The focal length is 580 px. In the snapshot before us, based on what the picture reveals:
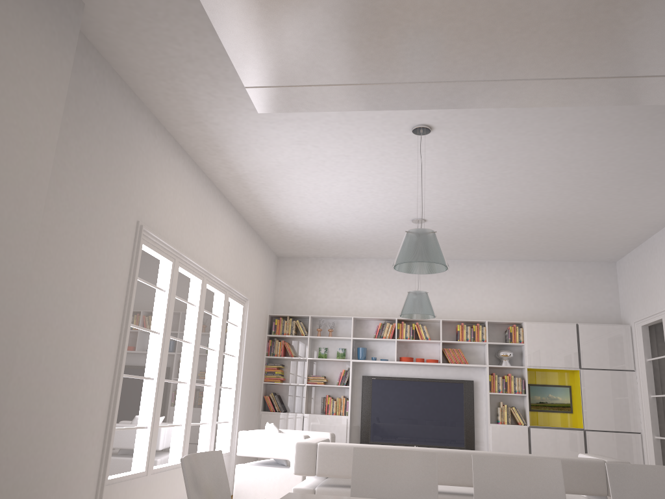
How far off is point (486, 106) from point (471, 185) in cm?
202

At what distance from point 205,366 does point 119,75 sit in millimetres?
3387

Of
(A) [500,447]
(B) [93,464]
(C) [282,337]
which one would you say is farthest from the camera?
(C) [282,337]

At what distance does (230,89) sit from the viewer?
455 centimetres

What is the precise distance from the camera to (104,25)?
3839 millimetres

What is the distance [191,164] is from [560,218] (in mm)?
4451

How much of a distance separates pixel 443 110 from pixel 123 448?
377 centimetres

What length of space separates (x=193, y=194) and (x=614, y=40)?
13.3 feet

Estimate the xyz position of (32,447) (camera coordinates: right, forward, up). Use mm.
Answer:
(-1800, 3458, -1264)

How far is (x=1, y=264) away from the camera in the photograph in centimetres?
292

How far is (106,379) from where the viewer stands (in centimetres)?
428

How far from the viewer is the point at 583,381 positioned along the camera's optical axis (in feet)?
26.7

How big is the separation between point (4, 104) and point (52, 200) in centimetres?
82

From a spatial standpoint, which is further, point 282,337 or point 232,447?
point 282,337

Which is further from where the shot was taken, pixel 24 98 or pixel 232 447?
pixel 232 447

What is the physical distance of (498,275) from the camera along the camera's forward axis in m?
9.11

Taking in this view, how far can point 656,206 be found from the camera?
21.4ft

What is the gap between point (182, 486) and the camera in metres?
5.73

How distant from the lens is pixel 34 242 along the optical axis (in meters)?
3.18

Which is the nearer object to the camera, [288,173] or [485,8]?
[485,8]

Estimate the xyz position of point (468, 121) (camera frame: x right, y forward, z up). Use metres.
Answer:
(1.14, 4.85, 0.98)

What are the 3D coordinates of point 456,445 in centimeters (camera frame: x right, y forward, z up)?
(179, 833, -301)

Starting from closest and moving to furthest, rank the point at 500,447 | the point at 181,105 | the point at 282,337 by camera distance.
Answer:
the point at 181,105 → the point at 500,447 → the point at 282,337
